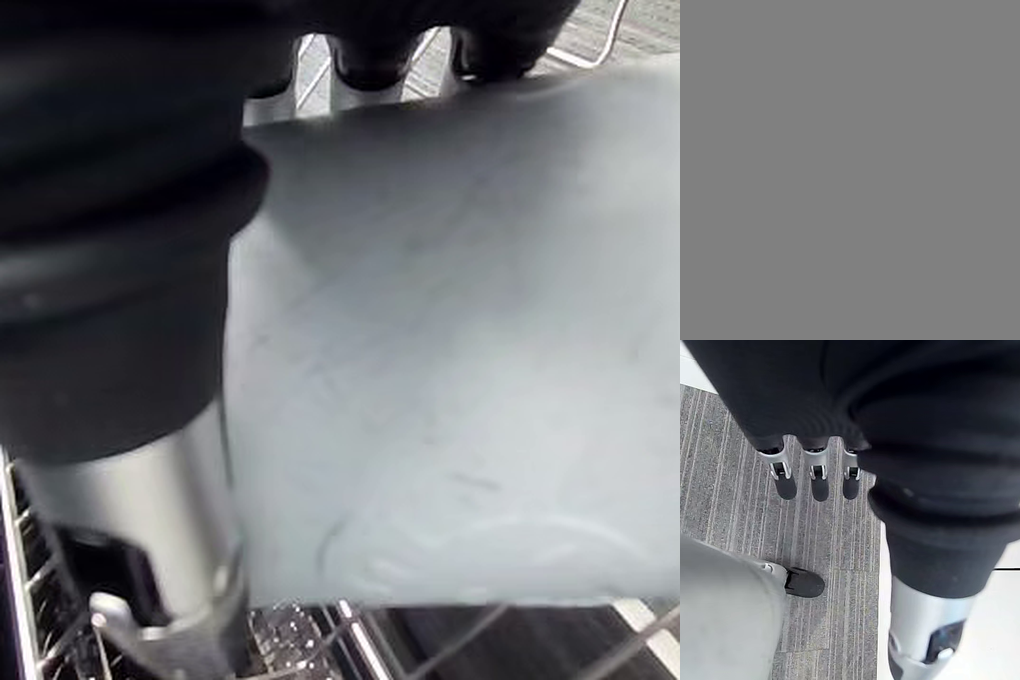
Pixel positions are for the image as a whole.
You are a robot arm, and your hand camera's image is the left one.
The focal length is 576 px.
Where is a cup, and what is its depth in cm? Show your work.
Position in the image: (559, 333)
Endpoints: (553, 81), (553, 605)
Span in the image = 605 - 81 = 524 px
Actual span ≈ 7.4 cm
Distance from the camera = focal length * actual span / span in the image = 576 * 7.4 / 524 = 8.1 cm
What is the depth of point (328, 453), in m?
0.08
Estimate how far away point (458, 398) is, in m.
0.08
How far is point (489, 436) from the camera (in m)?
0.08
